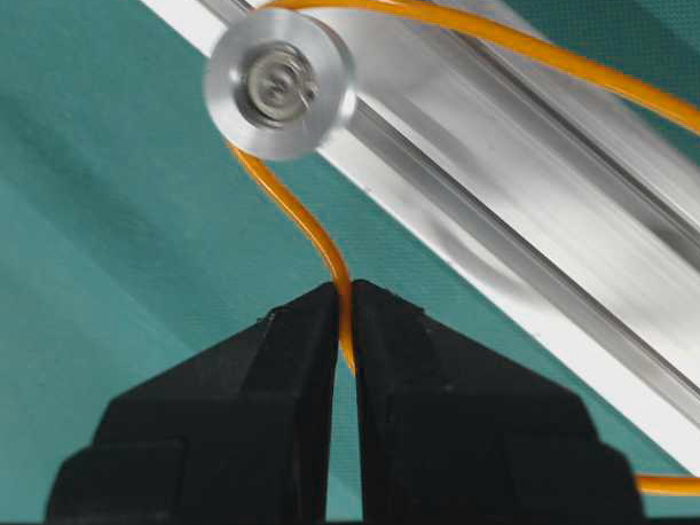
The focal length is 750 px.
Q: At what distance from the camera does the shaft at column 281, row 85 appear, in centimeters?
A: 16.5
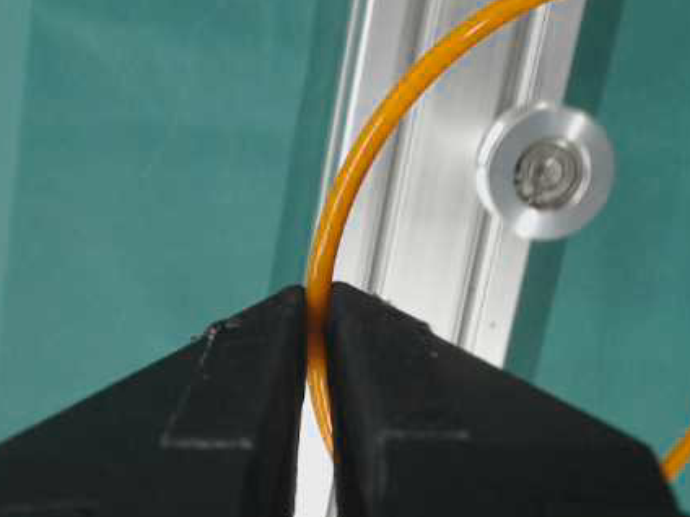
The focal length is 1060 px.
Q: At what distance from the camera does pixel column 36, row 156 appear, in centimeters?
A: 30.6
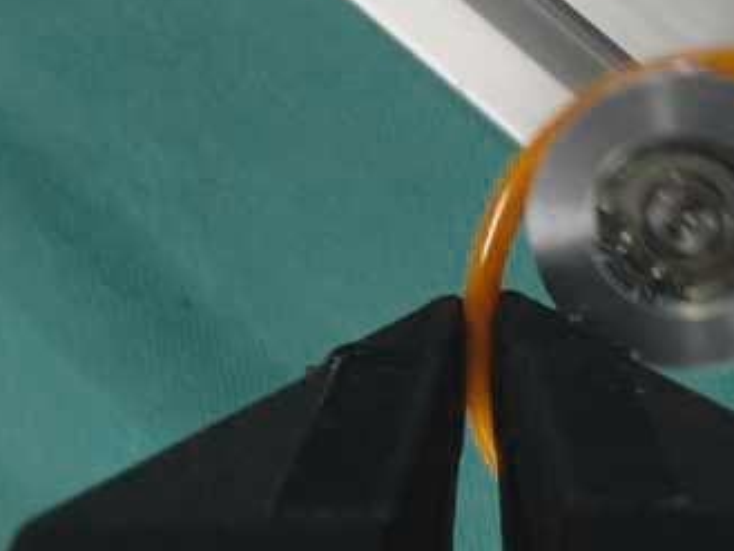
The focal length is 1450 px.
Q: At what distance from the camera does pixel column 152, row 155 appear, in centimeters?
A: 24.2
